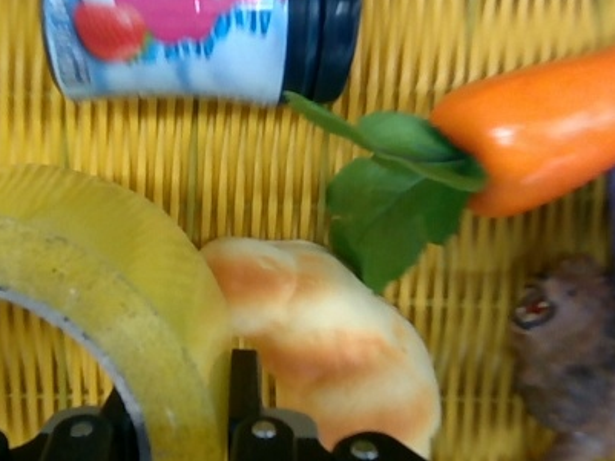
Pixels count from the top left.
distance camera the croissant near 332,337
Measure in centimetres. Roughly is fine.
Somewhere near 17 centimetres.
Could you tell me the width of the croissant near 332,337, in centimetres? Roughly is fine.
Best guess: 4 centimetres.
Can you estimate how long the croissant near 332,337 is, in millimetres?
I'd guess 88 millimetres.
